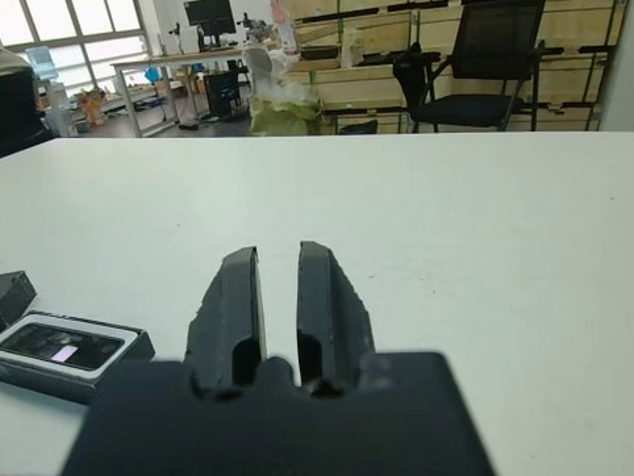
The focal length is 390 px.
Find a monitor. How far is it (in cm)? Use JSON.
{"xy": [203, 13], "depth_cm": 355.9}
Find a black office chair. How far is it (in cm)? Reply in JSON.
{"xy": [489, 58], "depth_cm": 206.2}
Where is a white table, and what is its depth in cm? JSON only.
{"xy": [534, 214], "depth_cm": 38.3}
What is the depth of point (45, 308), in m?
0.335
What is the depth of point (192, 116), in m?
4.037
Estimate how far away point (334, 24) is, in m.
2.664
